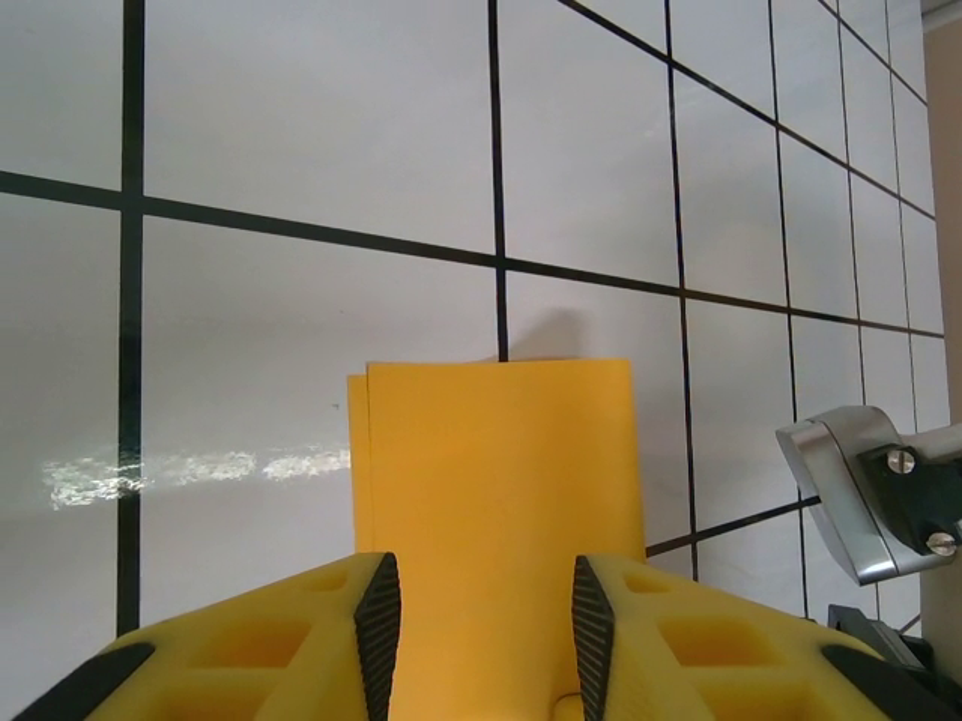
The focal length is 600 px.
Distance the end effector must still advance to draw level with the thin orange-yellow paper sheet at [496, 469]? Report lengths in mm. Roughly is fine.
About 74 millimeters
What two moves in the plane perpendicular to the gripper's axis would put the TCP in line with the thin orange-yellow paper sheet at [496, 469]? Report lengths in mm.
Right 4 millimeters / down 33 millimeters
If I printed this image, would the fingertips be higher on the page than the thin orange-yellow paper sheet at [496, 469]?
No
